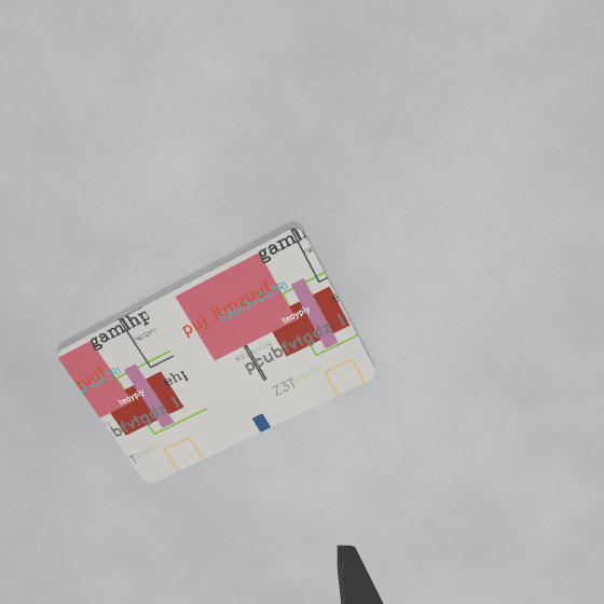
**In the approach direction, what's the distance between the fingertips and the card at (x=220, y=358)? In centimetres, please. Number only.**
6.8

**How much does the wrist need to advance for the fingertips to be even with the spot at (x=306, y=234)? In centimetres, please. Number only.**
6.7

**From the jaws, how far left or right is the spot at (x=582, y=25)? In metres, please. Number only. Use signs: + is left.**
-0.109

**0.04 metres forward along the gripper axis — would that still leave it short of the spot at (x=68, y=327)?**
yes

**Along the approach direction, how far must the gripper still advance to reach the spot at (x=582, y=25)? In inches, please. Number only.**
2.6

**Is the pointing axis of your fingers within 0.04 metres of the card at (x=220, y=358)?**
yes

